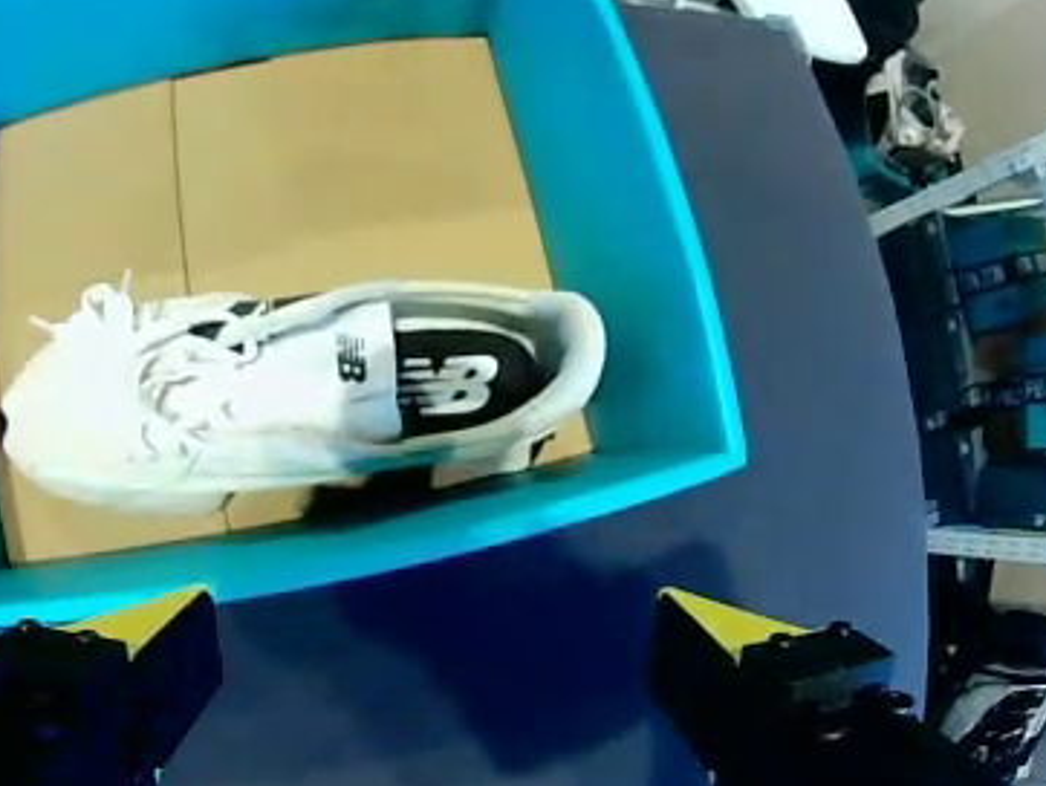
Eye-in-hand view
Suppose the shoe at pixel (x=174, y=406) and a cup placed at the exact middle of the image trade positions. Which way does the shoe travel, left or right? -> Right
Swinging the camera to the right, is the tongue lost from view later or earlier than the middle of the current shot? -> Earlier
